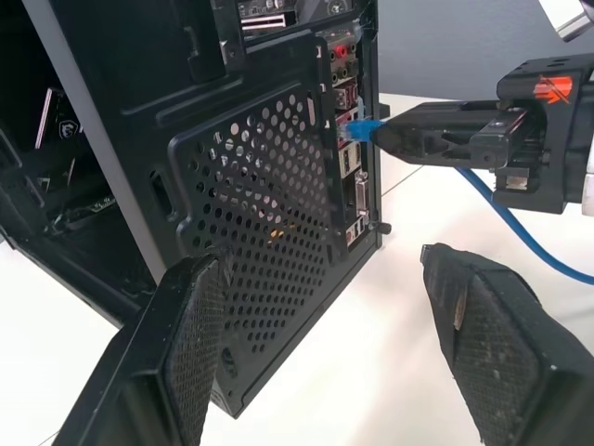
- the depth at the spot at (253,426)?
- 8.3 inches
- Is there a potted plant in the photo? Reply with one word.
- No
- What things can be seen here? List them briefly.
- Computer case, blue cable, robotic grippers, white surface
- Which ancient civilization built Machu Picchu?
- The Inca
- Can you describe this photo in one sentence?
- A robotic gripper holds a blue cable's connector against the ports of a black computer case on a white surface, with another gripper's dark fingers in the foreground.
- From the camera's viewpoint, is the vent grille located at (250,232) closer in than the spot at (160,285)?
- no
